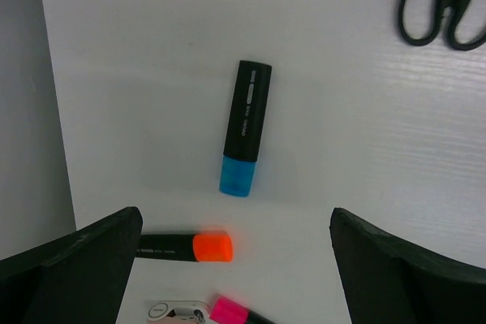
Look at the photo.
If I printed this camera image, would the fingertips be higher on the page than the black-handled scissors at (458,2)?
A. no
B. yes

A

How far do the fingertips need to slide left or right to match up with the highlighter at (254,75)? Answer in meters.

0.012 meters right

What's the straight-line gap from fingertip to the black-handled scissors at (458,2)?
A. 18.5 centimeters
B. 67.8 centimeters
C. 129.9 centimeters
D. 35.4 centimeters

A

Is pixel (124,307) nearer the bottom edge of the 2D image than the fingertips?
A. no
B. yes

B

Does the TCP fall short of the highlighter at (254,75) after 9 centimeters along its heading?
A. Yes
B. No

A

